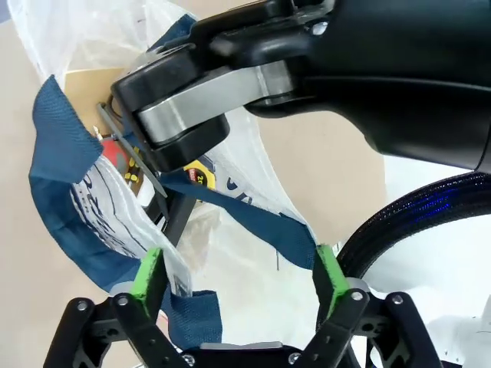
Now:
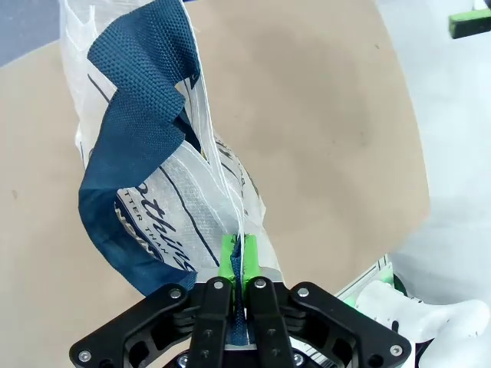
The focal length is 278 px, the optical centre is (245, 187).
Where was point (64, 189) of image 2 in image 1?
[20, 174]
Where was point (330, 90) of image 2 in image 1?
hidden
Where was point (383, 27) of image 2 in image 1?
hidden
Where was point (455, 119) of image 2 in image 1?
hidden
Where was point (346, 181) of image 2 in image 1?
[301, 171]
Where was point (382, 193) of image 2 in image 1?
[336, 185]
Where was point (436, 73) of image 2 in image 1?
hidden
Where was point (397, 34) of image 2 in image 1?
hidden
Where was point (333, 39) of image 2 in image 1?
hidden
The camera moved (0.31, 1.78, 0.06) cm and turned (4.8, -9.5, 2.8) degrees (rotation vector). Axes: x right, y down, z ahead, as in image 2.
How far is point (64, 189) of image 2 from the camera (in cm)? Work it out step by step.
In image 1: (20, 174)
Lens distortion: too large to triangulate
Estimated depth ≈ 32.1 cm
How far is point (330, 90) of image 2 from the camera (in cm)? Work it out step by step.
In image 1: hidden, so can't triangulate
Estimated depth ≈ 47.7 cm
